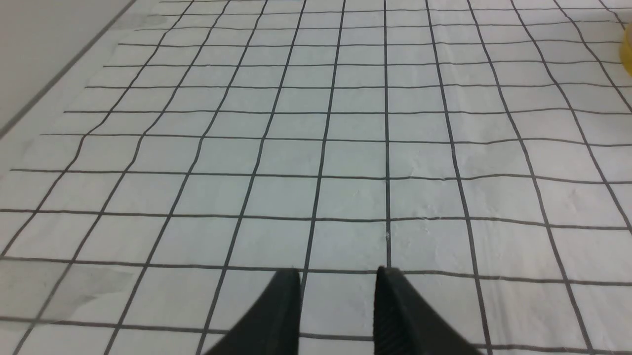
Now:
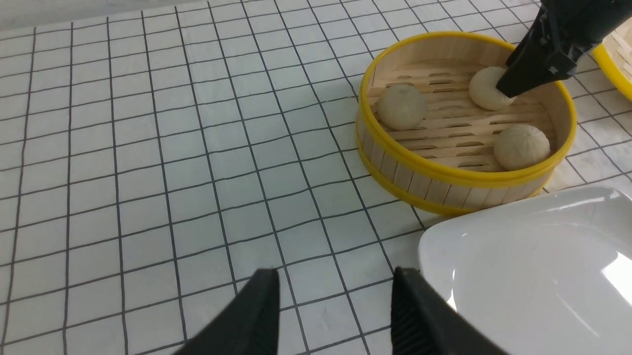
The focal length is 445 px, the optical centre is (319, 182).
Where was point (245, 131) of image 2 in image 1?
[478, 32]
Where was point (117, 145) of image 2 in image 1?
[343, 27]
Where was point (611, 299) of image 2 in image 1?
out of view
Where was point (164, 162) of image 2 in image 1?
[387, 43]
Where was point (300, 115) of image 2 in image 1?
[547, 28]
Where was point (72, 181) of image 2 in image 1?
[296, 45]
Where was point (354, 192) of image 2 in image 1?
[617, 96]
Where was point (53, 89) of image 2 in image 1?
out of view
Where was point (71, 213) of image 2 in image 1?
[290, 64]
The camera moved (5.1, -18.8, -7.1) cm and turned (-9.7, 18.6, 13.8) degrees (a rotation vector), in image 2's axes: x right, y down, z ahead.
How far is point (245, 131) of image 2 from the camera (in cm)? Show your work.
In image 1: (478, 32)
Lens distortion: small
Without the rotation = (478, 32) rotated by (9.7, -18.6, -13.8) degrees = (284, -66)
Parallax in y = -66 - 131 = -197 px
Pixels from centre = -66 - 182 = -248 px
Depth = (focal length × move down - pixels from centre × move ahead) / parallax = (445 × (-18.8) - (-248) × (-7.1)) / (-197) = (-8366 - 1760.8) / (-197) = -10126.8 / (-197) = 51.4 cm
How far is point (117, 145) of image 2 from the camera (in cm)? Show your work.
In image 1: (343, 27)
Lens distortion: small
Without the rotation = (343, 27) rotated by (9.7, -18.6, -13.8) degrees = (139, -57)
Parallax in y = -57 - 145 = -202 px
Pixels from centre = -57 - 182 = -239 px
Depth = (focal length × move down - pixels from centre × move ahead) / parallax = (445 × (-18.8) - (-239) × (-7.1)) / (-202) = (-8366 - 1696.9) / (-202) = -10062.9 / (-202) = 49.8 cm
